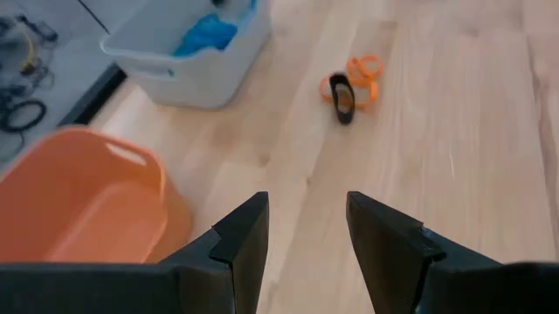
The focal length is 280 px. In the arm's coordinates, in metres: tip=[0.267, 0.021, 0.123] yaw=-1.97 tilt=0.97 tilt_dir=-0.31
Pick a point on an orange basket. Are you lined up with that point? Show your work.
Orange basket: at (96, 209)
Where the gripper would land, going straight down: (318, 282)
Gap right in the image ≈ -0.219 m
Gap up in the image ≈ 0.076 m
Image right, in the arm's axes = (cos(yaw), sin(yaw)) = (cos(-1.97), sin(-1.97)) = (-0.389, -0.921)
Image up, in the arm's axes = (-sin(yaw), cos(yaw)) = (0.921, -0.389)
Move = gap right * image right + gap up * image up = -0.219 * (-0.389, -0.921) + 0.076 * (0.921, -0.389) = (0.155, 0.172) m
Target = tip + move = (0.267, 0.021) + (0.155, 0.172) = (0.422, 0.193) m
Length of the move = sqrt(0.155^2 + 0.172^2) = 0.232 m
Lined up (within 0.02 m)? 0.232 >= 0.02, so no
